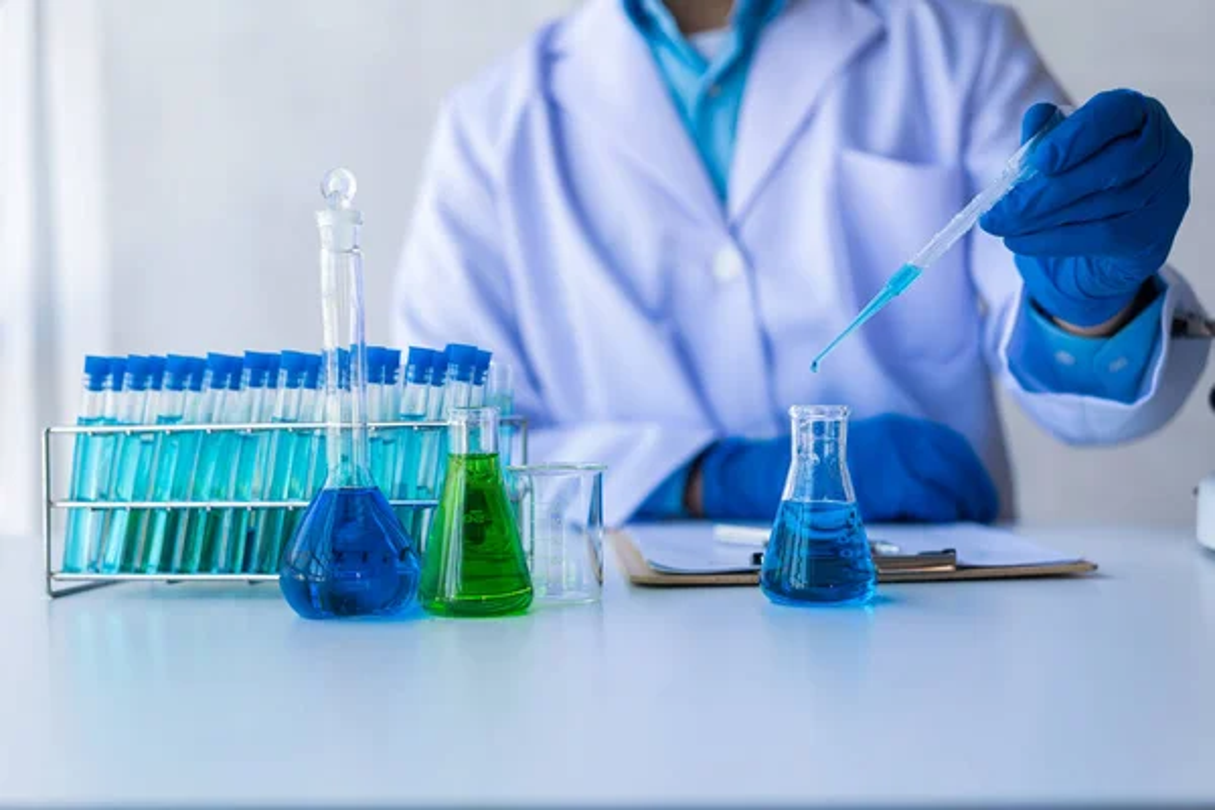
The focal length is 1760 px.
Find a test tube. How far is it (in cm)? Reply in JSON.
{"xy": [209, 462], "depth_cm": 90.3}
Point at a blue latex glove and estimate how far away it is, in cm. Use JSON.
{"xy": [873, 466], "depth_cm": 115.2}
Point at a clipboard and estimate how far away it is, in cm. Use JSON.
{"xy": [885, 576], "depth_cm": 92.8}
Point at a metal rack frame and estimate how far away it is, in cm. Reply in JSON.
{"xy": [104, 580], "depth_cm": 93.0}
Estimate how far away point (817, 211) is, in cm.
132.1
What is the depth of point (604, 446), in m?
1.242
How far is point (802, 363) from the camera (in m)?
1.337
